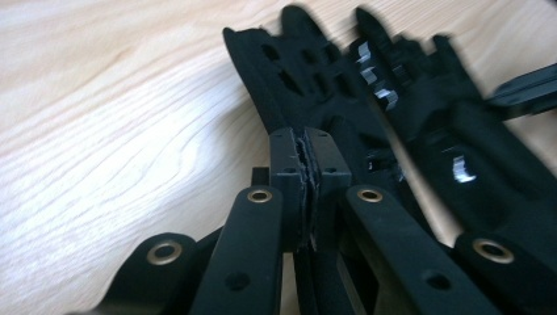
The surface at column 210, row 92 is how far from the camera in mm?
=> 165 millimeters.
The surface at column 489, row 106 is how far from the camera in mm?
=> 195 millimeters.
The surface at column 424, row 78 is how far from the camera in mm?
=> 198 millimeters.
